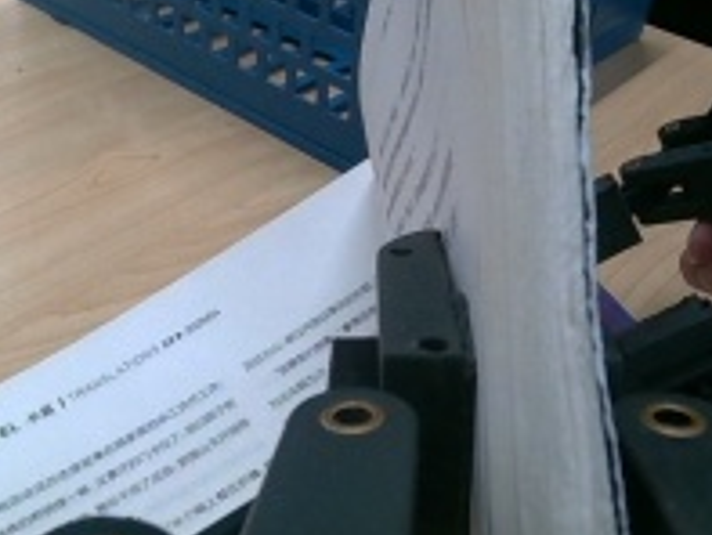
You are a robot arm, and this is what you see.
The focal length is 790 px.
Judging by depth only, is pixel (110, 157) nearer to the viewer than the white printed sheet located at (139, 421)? No
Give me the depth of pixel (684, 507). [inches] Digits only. 2.4
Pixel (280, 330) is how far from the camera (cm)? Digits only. 25.0
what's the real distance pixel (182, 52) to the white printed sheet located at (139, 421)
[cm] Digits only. 20.8
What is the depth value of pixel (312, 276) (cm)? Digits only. 26.7
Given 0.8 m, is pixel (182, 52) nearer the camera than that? Yes
